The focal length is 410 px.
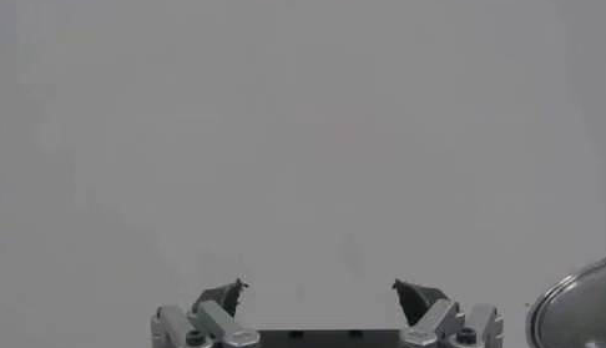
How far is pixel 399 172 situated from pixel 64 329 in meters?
0.416

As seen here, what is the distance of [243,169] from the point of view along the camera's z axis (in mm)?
451

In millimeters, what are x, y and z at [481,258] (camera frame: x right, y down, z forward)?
(195, 93, 445)

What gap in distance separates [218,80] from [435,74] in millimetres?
232

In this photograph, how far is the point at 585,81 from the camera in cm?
43.0

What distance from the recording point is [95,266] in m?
0.451

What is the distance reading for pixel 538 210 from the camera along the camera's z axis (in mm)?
440

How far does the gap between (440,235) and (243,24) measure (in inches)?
12.35

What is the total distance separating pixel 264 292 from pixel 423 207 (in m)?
0.200

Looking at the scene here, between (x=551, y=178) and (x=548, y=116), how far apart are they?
0.066 metres

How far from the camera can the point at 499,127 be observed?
44.6cm

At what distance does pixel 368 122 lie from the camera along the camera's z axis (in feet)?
1.464

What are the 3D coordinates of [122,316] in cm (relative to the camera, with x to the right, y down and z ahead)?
(-20.4, 16.1, 45.2)

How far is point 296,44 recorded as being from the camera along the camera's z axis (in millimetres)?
446

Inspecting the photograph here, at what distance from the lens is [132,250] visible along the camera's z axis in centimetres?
45.2

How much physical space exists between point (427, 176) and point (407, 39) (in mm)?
147

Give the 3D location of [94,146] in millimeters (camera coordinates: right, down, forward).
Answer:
(-232, -30, 453)

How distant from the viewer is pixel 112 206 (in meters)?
0.452
